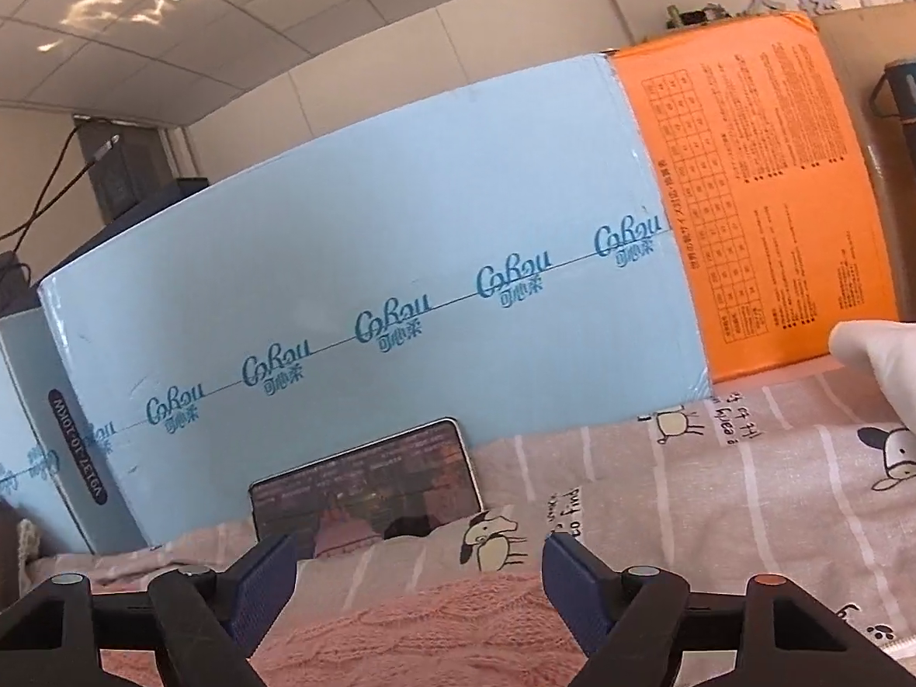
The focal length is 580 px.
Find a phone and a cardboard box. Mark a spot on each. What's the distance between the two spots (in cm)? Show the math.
Phone: at (410, 482), depth ≈ 39.2 cm
Cardboard box: at (746, 128), depth ≈ 36.9 cm
Gap across the image ≈ 38.3 cm
Depth gap = 39.2 - 36.9 = 2.3 cm
Total distance = √(gap across the image² + depth gap²) = √(38.3² + 2.3²) = 38.4 cm
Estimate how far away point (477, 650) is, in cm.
21.8
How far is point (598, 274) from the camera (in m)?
0.38
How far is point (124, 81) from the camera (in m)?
2.85
